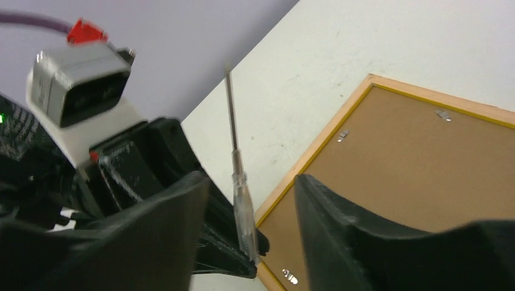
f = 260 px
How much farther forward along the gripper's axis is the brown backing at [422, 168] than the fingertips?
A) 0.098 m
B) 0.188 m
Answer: A
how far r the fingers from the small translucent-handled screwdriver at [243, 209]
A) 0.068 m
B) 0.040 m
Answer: B
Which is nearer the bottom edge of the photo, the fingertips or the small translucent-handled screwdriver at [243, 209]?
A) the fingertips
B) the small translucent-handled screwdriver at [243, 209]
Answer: B
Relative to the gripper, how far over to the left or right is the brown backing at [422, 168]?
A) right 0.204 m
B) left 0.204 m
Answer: A
